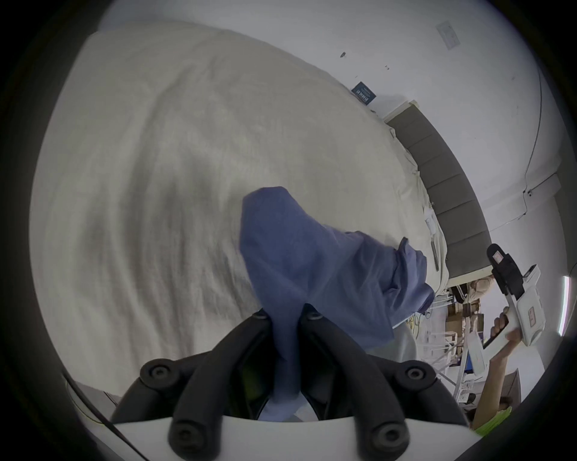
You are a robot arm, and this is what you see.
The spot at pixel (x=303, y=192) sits 20.7cm from the camera.
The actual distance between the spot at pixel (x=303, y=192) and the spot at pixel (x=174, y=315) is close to 18.5cm.
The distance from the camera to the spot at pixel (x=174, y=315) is 9.4cm.
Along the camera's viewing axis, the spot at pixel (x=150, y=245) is 9.9cm out.
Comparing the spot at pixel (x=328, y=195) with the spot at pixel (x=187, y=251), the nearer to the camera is the spot at pixel (x=187, y=251).
